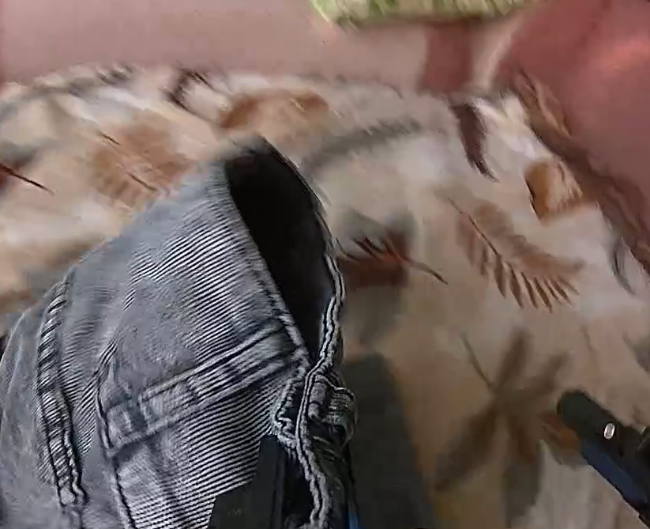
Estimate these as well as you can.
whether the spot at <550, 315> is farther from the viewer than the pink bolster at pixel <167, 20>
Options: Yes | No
No

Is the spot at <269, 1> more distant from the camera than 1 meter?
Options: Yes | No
No

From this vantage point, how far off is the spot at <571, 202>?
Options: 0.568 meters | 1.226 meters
0.568 meters

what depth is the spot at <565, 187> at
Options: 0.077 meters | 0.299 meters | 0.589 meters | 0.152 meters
0.589 meters

